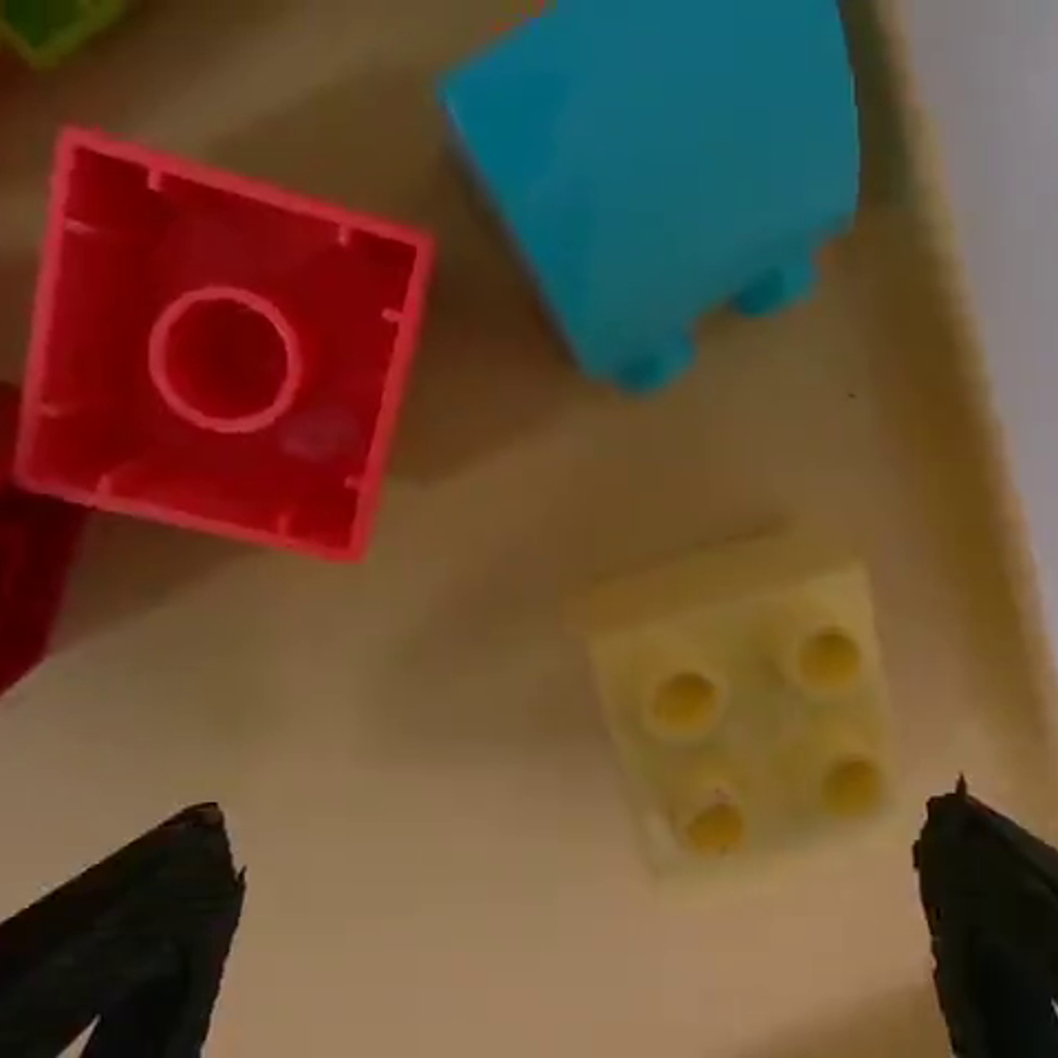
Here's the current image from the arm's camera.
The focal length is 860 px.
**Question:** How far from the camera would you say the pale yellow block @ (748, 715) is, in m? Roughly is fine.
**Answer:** ~0.10 metres.

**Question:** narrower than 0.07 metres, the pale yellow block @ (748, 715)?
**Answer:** Yes.

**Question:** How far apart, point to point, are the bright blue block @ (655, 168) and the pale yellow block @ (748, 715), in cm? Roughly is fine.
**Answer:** ~6 centimetres.

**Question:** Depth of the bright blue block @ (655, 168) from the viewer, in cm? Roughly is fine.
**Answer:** ~7 centimetres.

